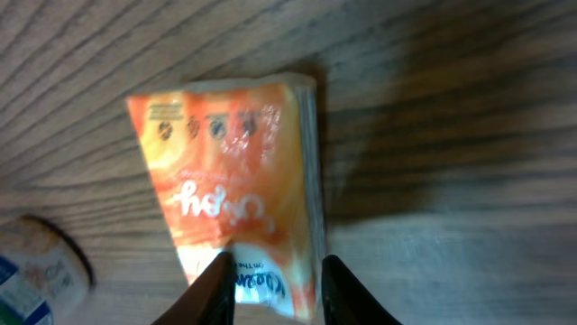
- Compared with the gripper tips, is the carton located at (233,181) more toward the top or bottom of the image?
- Top.
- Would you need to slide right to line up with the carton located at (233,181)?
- No.
